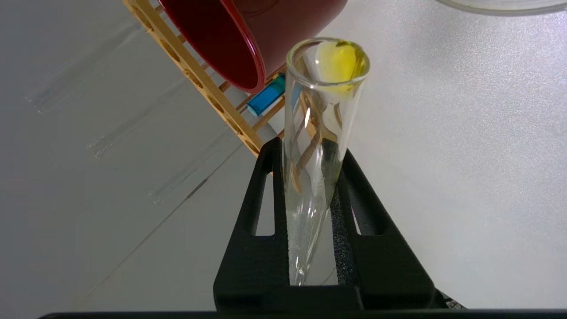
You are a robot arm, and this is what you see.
distance from camera to the spot at [511, 118] ... 6 in
the spot at [397, 116] distance from lens ... 9 in
the spot at [94, 280] ↔ the spot at [511, 118] distance ... 23 in
camera range gap the spot at [152, 218] over the spot at [86, 39] ... 4 in
the spot at [94, 280] vs the spot at [451, 106] nearer ... The spot at [451, 106]
the spot at [86, 76] camera depth ... 15 in
